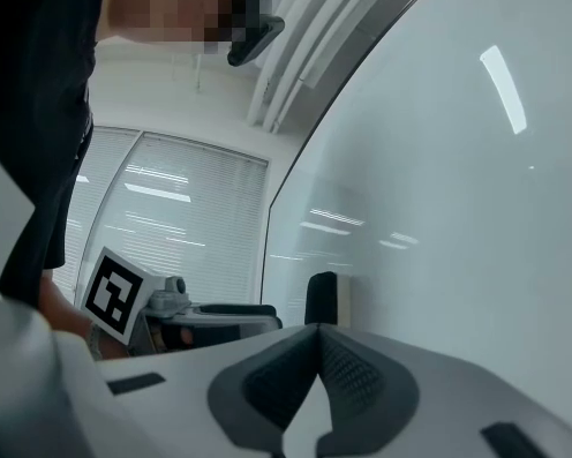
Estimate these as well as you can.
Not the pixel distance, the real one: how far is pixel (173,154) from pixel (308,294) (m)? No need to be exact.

approximately 1.5 m

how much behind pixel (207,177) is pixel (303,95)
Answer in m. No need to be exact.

approximately 0.4 m

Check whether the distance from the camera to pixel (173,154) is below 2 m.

yes

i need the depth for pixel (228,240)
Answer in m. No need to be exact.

approximately 1.2 m

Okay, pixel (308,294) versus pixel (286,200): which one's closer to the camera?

pixel (308,294)

